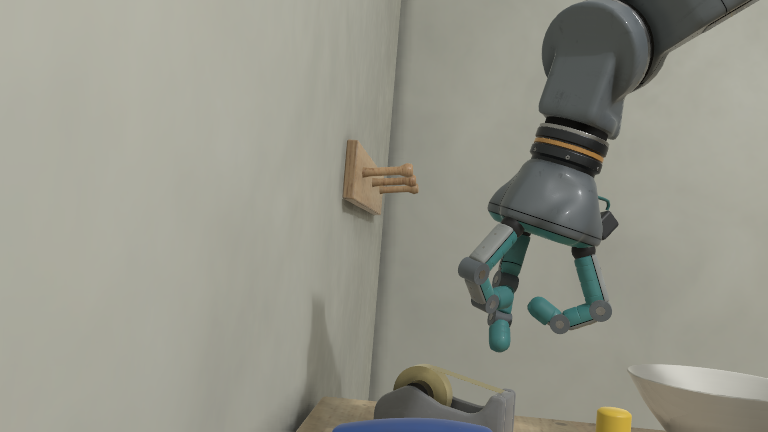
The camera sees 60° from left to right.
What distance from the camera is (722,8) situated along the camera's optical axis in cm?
49.2

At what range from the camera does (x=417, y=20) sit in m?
1.820

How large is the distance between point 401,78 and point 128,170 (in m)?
1.549

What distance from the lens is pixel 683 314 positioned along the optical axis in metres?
1.729

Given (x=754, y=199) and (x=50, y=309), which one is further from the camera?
(x=754, y=199)

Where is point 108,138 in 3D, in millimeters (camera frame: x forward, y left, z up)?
(295, 121, 34)

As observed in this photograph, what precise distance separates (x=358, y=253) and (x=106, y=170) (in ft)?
3.276

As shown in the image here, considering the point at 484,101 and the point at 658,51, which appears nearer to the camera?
the point at 658,51

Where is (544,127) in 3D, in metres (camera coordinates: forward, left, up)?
(0.546, -0.131, 0.072)

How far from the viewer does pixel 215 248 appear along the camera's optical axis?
1.475 feet

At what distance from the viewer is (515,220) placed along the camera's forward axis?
0.529 meters

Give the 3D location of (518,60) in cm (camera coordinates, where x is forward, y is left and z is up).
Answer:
(179.3, -36.0, 41.6)

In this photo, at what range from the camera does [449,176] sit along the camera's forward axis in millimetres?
1793

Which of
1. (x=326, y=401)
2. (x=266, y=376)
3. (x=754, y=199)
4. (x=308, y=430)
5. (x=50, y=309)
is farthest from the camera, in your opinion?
(x=754, y=199)

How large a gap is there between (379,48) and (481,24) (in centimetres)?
53.9

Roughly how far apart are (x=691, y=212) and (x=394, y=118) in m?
0.813

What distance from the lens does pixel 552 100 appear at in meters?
0.540

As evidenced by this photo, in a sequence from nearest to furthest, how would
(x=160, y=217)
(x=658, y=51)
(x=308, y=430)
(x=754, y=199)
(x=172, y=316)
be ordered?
(x=160, y=217)
(x=172, y=316)
(x=658, y=51)
(x=308, y=430)
(x=754, y=199)

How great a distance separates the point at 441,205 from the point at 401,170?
0.728 meters

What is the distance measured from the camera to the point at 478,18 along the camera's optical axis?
180.7 cm

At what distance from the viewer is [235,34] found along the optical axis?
45.6cm

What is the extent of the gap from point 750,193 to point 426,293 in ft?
2.871

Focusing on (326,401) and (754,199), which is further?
(754,199)
